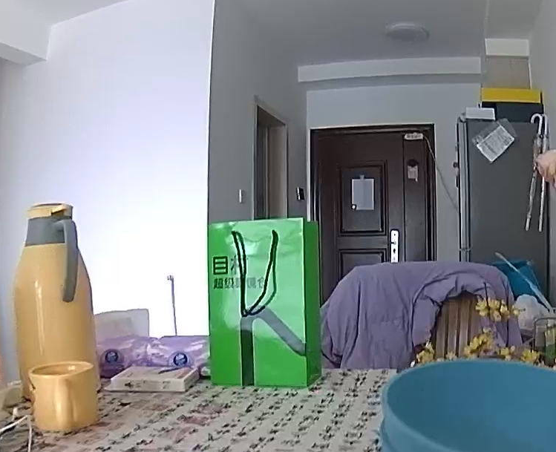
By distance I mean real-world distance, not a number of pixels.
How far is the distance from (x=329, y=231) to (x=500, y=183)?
2.253 meters

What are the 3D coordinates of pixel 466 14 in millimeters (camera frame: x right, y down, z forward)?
(1247, -1545, 3550)

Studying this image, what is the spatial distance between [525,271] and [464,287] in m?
1.537

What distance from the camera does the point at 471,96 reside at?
15.685 ft

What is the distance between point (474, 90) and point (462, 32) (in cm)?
97.7

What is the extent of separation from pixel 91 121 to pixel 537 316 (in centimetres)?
284.6

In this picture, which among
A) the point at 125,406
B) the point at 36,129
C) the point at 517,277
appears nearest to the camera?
the point at 125,406

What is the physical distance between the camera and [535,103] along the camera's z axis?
10.252 ft

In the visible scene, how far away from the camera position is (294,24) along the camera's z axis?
3994mm

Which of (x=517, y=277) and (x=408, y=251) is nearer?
(x=517, y=277)

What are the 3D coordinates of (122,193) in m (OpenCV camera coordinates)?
(-0.957, -0.223, 3.310)

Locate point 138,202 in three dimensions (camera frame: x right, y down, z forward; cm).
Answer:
(-84.2, -16.2, 327.3)

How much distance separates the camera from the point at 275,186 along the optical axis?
4528 millimetres

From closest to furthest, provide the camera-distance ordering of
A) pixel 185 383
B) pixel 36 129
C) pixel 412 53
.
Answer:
pixel 185 383 → pixel 36 129 → pixel 412 53

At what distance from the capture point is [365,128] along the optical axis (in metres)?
5.107

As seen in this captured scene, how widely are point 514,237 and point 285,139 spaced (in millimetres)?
2202

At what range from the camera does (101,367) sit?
0.937 m

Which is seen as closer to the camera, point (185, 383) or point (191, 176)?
point (185, 383)

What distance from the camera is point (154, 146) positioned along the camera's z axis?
3.261 m

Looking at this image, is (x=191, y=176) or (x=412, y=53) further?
(x=412, y=53)

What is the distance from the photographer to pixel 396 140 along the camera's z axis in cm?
502.6

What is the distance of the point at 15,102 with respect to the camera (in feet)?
11.990

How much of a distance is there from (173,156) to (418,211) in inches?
100.93
